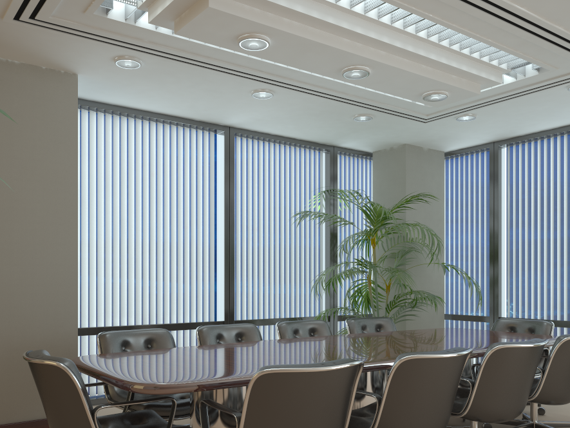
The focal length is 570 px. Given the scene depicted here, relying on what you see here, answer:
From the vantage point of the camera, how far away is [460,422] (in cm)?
469

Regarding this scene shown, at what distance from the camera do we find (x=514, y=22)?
4141 millimetres

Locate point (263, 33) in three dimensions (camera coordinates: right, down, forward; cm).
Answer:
(-14, -117, 386)

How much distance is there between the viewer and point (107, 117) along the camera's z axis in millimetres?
5997

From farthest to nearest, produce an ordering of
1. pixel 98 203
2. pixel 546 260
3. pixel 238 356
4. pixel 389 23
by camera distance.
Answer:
pixel 546 260 > pixel 98 203 > pixel 389 23 > pixel 238 356

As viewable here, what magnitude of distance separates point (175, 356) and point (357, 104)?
11.1 ft

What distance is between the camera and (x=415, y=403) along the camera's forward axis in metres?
3.03

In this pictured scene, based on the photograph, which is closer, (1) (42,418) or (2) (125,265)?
(1) (42,418)

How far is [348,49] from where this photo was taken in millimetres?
4167

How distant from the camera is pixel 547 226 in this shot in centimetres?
699

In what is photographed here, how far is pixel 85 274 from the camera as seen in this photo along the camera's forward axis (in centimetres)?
569

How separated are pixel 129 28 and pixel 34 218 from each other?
1.75 meters

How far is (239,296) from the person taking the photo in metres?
6.76

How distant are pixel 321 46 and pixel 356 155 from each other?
403cm

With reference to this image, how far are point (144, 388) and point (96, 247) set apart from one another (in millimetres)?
3431

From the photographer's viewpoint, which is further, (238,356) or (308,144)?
(308,144)

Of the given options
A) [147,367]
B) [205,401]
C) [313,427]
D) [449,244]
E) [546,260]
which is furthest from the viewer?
[449,244]

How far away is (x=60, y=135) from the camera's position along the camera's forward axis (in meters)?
4.94

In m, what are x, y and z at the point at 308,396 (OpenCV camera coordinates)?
(0.11, 0.85, 2.56)

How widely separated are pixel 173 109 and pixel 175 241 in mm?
1410

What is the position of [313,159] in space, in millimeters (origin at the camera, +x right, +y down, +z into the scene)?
(374, -708, 7649)

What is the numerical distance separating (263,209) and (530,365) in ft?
13.5

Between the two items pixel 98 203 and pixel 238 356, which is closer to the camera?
pixel 238 356
